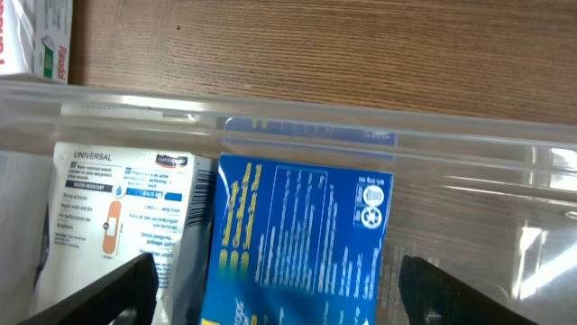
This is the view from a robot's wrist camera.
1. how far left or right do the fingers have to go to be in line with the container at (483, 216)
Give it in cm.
right by 10.3 centimeters
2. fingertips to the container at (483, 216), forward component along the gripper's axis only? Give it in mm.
approximately 54 millimeters
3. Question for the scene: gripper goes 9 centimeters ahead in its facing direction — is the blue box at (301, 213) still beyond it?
nope
